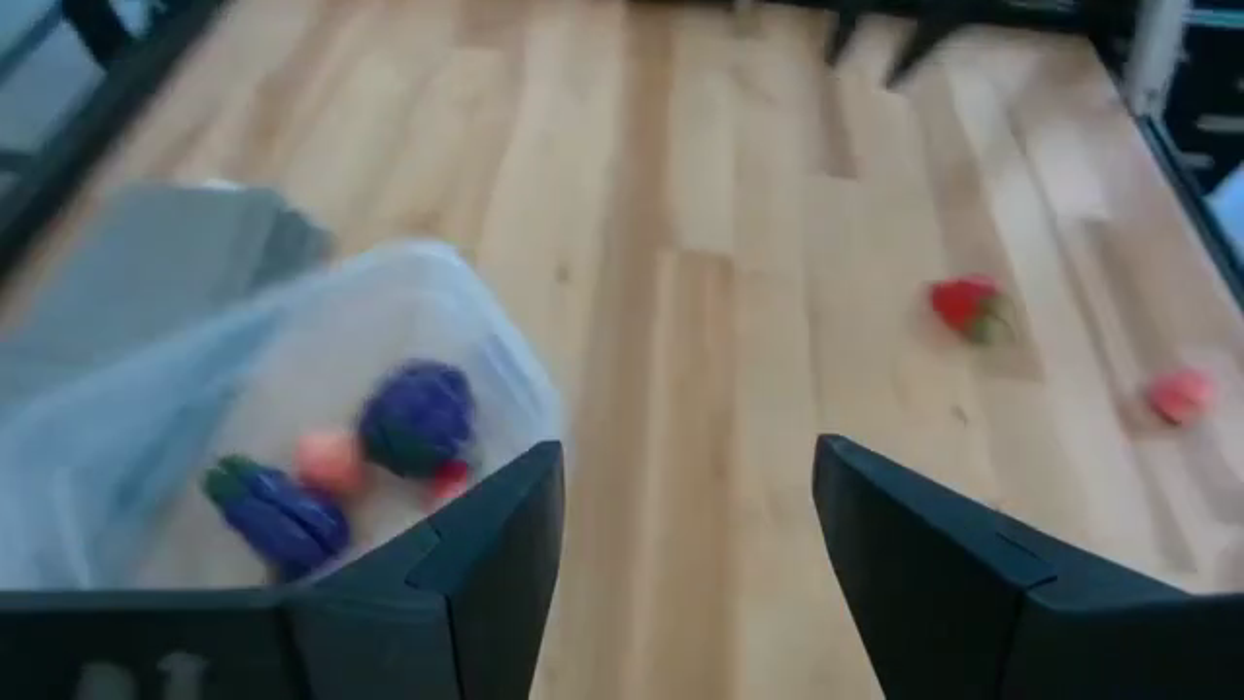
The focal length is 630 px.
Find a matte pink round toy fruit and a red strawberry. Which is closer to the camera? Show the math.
Matte pink round toy fruit: at (331, 467), depth ≈ 27.5 cm
Red strawberry: at (965, 298), depth ≈ 35.2 cm
Comparison: 27.5 < 35.2
Closer: matte pink round toy fruit
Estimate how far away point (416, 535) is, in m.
0.070
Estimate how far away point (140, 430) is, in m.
0.267
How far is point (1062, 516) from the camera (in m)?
0.309
